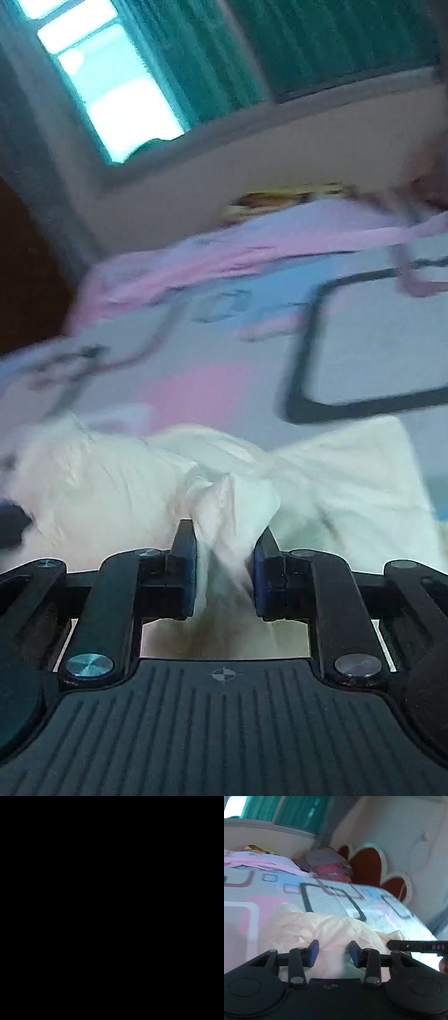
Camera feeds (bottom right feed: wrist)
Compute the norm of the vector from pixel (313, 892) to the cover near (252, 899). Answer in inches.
9.0 in.
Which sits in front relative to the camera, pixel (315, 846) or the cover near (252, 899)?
The cover near (252, 899).
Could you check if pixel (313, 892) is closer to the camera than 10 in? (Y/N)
N.
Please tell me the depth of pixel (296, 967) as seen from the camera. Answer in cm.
7.2 cm.
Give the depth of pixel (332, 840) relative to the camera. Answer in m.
1.830 m.
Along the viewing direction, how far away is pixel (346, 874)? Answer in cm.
153.5 cm.
